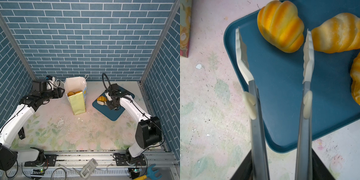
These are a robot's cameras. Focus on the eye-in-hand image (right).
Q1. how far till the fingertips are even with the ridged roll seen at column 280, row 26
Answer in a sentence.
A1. The remaining forward travel before the fingers are even with the ridged roll seen at column 280, row 26 is 12.4 cm.

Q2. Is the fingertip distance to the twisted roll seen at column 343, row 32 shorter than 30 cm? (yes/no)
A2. yes

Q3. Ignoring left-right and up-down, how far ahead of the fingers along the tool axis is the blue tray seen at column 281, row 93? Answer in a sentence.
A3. Along where the gripper points, the separation between its tips and the blue tray seen at column 281, row 93 is 13.3 cm.

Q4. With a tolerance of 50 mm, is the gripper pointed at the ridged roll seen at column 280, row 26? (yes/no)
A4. no

